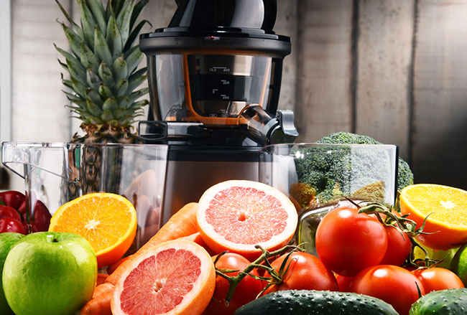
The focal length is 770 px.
**How long is the red tomato @ [303, 274], as best you can tell (centimeters)?**
6.0

**Is the transparent juicer bowl @ [328, 178] more than 20 centimetres in width? Reply YES or NO.**
NO.

**Give me the width of the grapefruit half @ [246, 217], please. Answer in centimeters.**
10.1

